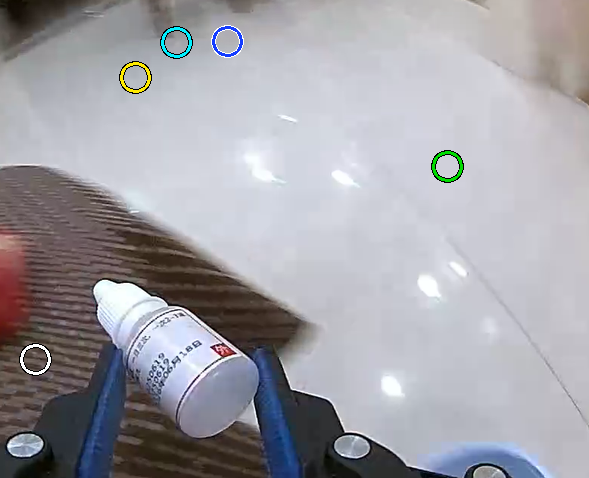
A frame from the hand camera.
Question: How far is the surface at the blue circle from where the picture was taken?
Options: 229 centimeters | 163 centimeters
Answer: 229 centimeters

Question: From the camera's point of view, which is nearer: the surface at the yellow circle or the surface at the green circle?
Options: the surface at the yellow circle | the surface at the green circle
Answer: the surface at the green circle

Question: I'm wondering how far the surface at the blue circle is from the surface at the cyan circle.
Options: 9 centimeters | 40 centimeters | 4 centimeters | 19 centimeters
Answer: 40 centimeters

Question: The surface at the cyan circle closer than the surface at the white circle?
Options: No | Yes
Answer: No

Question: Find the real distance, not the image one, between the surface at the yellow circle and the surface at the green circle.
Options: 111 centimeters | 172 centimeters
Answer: 172 centimeters

